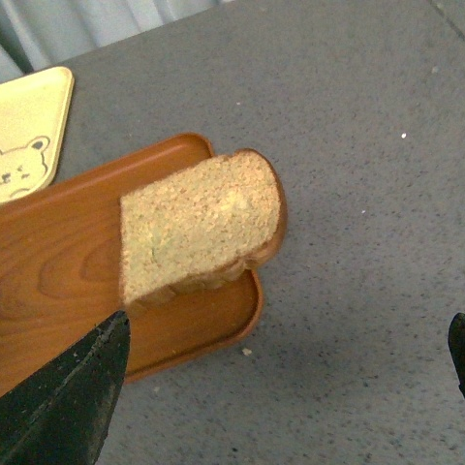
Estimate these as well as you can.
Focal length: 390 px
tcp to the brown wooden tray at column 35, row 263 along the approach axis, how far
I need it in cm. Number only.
21.8
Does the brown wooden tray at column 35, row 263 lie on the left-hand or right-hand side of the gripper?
left
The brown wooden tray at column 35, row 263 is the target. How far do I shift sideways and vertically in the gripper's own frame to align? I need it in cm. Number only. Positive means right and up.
(-21.5, -12.9)
